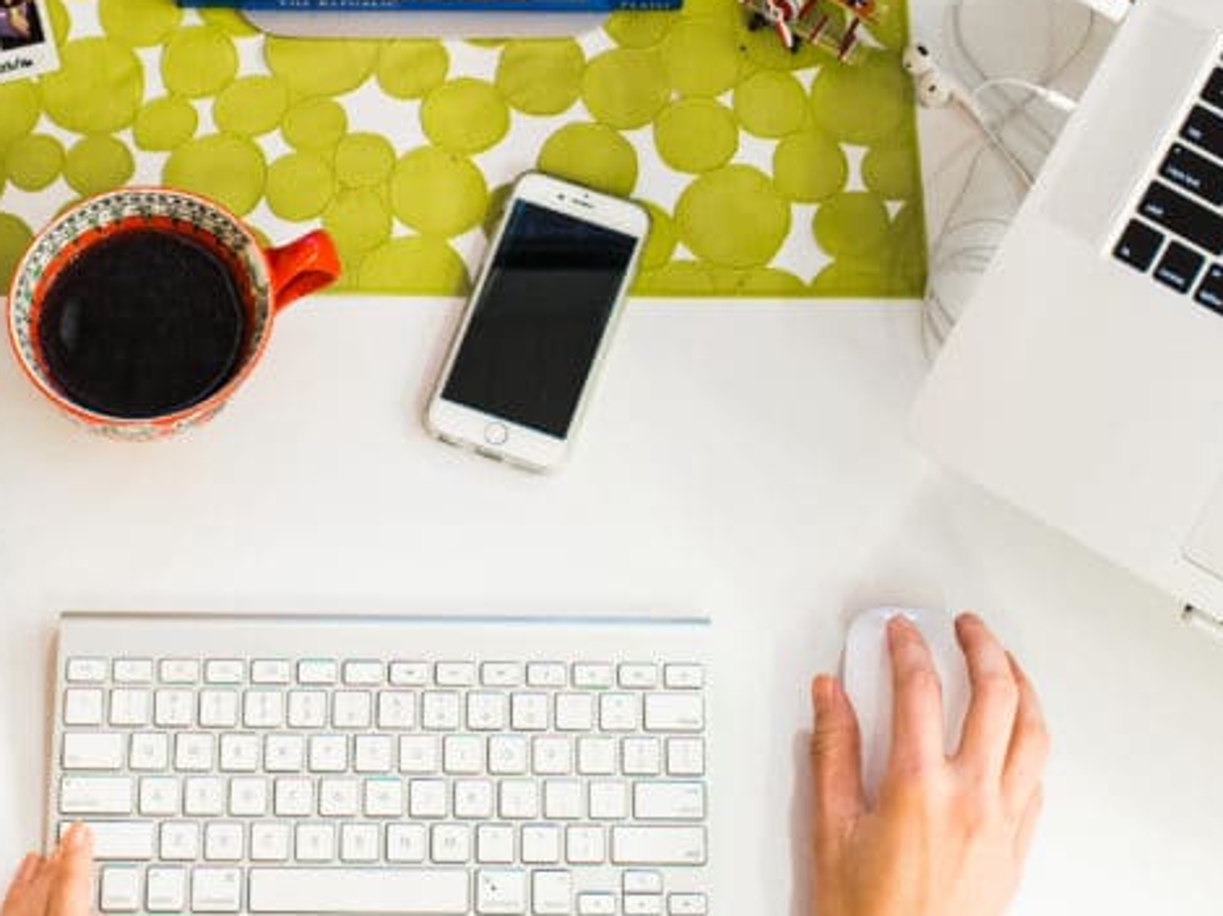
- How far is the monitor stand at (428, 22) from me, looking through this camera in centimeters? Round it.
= 151
